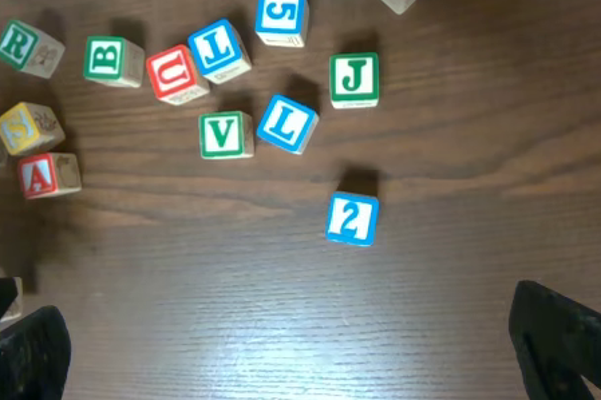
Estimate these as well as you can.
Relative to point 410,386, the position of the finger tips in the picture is higher.
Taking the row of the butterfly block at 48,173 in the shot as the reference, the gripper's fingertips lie below it.
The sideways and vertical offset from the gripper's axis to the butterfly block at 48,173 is 17 centimetres left and 6 centimetres down.
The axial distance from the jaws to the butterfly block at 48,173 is 21 centimetres.
